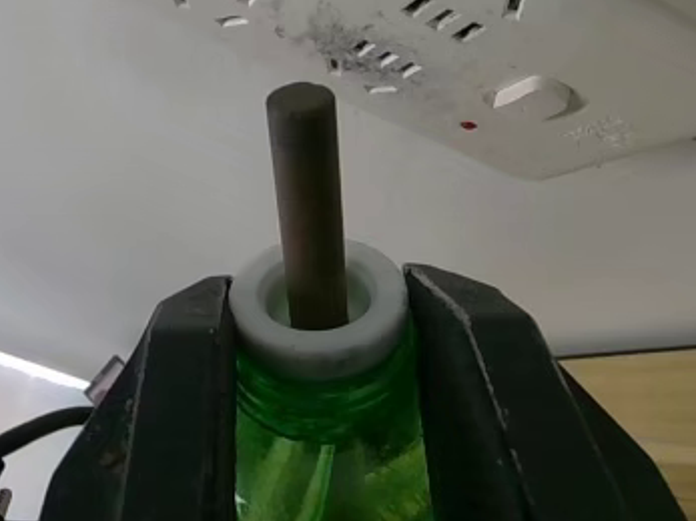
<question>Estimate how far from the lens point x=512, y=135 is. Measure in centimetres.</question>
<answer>22.5cm.</answer>
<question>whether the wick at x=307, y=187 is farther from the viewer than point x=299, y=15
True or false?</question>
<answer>False.</answer>
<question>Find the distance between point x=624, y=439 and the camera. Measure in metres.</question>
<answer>0.071m.</answer>
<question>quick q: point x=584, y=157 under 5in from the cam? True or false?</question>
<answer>False.</answer>
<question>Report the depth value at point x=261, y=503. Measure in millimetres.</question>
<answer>99mm.</answer>
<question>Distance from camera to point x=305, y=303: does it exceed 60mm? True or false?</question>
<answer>True.</answer>
